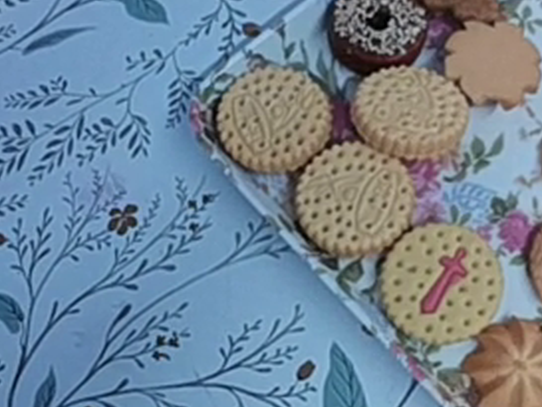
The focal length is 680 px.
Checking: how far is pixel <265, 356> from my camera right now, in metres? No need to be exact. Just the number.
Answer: 0.26
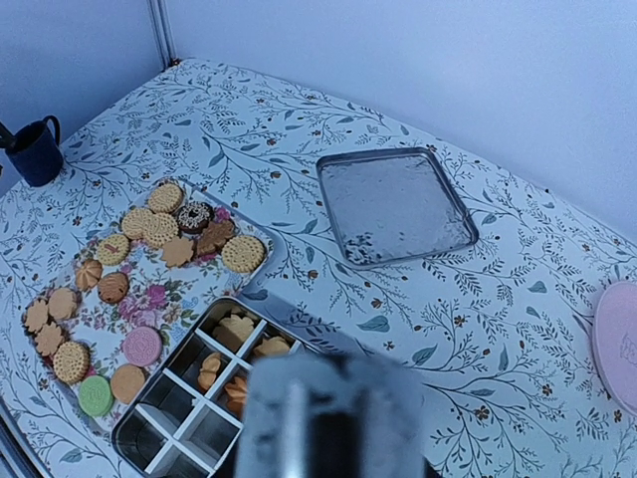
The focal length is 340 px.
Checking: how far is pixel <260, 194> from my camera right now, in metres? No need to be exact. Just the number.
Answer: 0.44
